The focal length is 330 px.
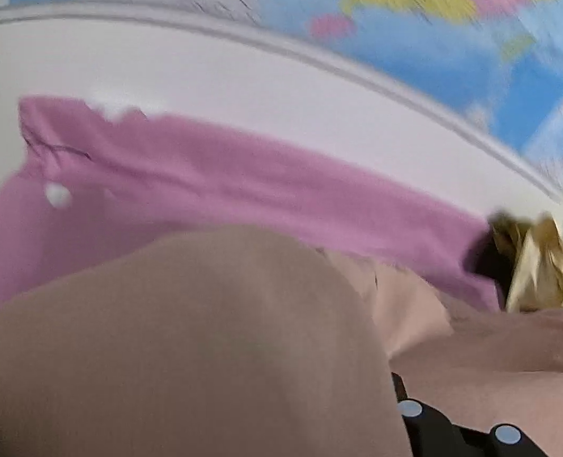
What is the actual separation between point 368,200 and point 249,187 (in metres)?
0.139

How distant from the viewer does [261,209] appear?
1.155 ft

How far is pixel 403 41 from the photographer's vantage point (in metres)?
0.261

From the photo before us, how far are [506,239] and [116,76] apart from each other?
530 millimetres

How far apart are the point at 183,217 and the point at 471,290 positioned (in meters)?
0.338

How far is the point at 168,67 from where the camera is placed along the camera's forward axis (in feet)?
0.945

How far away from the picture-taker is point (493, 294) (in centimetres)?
34.7

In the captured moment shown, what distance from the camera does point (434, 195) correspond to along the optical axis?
0.386 meters

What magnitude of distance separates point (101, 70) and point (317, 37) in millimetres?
224

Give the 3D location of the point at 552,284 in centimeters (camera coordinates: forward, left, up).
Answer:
(30.3, -34.3, -6.2)

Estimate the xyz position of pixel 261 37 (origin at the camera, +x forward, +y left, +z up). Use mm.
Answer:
(270, 25, 180)

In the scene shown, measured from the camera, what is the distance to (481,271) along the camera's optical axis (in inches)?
16.68

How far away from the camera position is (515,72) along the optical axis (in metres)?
0.257

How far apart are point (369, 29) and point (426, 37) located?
0.057 meters

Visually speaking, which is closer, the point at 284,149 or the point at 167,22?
the point at 167,22

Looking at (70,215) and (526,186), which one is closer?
(70,215)

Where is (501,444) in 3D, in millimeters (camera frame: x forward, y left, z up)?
(54, -54, -54)

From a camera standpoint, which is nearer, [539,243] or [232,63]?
[232,63]

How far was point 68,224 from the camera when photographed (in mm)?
235

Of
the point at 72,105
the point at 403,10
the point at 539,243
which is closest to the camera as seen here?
the point at 403,10

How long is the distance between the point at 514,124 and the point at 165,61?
15.45 inches

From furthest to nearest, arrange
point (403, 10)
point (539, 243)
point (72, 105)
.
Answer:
point (539, 243), point (72, 105), point (403, 10)

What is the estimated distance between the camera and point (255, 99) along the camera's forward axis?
31.6 cm
